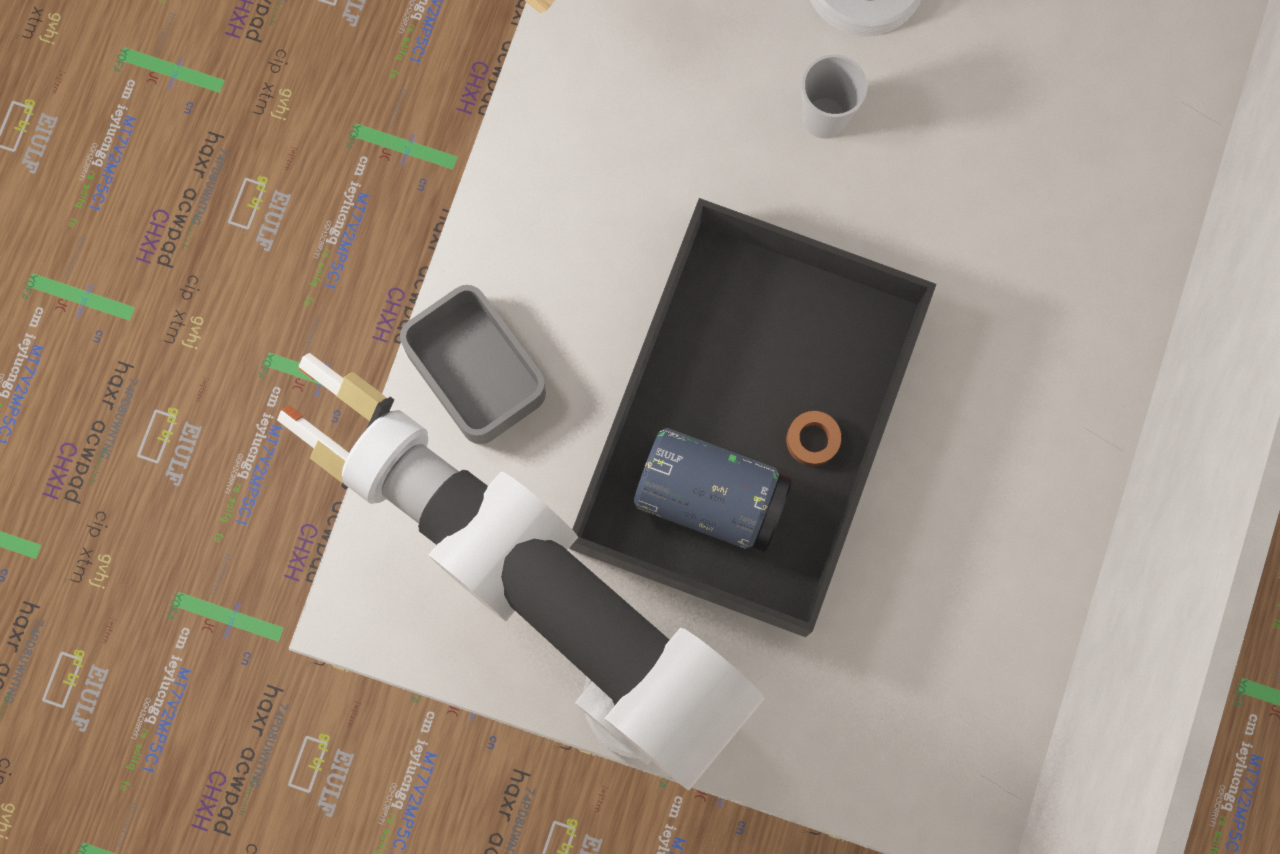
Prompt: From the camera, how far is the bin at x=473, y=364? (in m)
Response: 2.11

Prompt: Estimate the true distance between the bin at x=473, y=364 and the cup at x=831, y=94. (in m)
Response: 0.48

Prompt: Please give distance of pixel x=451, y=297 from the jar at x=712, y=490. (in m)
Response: 0.34

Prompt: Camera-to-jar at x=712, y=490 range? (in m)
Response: 2.00

